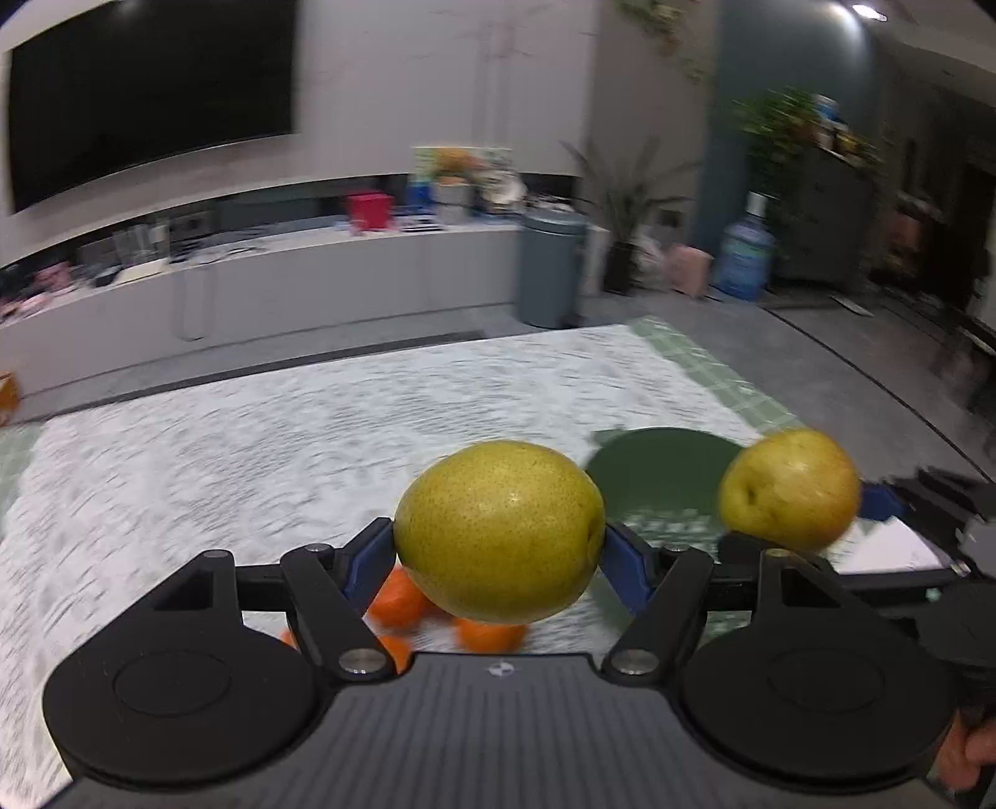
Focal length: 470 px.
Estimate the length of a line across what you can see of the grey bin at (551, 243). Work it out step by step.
Actual span: about 22.4 cm
Edge pixels: (518, 265), (581, 272)
Span in pixels = sqrt((581 - 518)^2 + (272 - 265)^2) = 63 px
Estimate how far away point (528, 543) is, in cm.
11.6
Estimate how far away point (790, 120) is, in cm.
178.5
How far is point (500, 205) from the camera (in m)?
1.69
